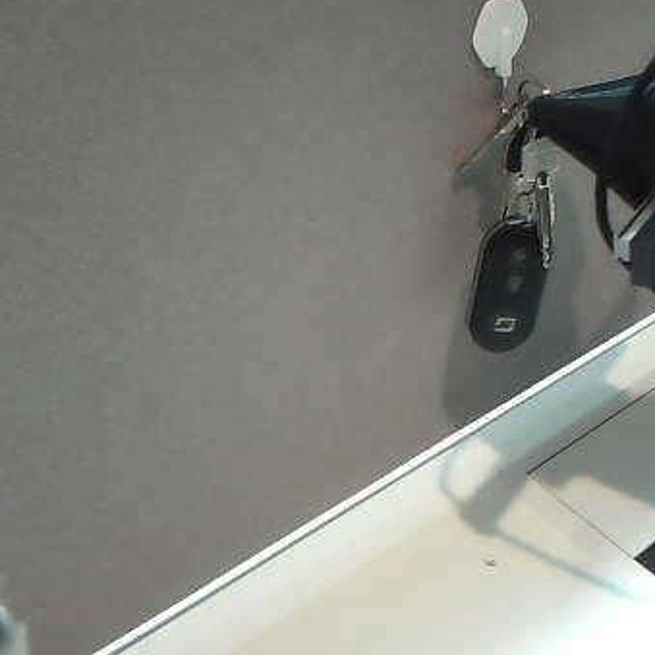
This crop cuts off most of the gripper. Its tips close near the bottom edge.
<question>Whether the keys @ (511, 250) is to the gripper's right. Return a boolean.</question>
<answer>True</answer>
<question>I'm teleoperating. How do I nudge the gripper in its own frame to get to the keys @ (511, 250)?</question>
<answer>Right: 44 mm, then down: 109 mm, then forward: 329 mm</answer>
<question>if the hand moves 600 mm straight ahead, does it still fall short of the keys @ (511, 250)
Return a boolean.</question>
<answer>False</answer>
